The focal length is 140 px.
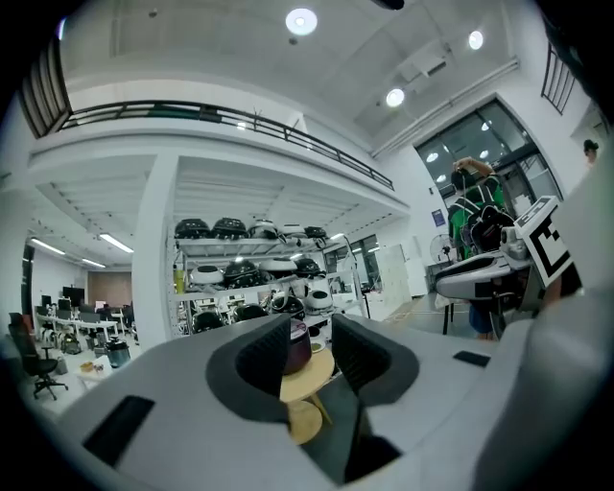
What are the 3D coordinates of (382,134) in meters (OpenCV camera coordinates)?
(2.511, -3.658, 3.923)

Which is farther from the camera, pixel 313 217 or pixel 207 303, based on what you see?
pixel 207 303

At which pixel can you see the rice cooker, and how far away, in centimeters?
(299, 346), 53.7 centimeters

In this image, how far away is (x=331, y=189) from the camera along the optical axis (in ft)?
6.678

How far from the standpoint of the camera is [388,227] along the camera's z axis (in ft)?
14.502

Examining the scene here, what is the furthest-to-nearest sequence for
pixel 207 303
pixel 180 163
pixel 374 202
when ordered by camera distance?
pixel 207 303 > pixel 374 202 > pixel 180 163

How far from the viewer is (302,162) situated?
1.753 m

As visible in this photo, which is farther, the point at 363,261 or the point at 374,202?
the point at 363,261

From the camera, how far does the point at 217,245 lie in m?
1.072

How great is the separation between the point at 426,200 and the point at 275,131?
4.258 m

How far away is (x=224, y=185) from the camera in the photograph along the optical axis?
1.833 meters

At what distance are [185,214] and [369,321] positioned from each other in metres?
3.022

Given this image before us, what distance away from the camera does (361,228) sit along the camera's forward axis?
512.3 centimetres

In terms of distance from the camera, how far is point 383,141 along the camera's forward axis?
3939 mm

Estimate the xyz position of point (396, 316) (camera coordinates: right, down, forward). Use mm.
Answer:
(1936, 1624, 2681)

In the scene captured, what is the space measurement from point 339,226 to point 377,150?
2.992 meters

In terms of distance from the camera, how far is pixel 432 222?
3357 mm

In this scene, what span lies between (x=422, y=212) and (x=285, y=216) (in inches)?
152.51
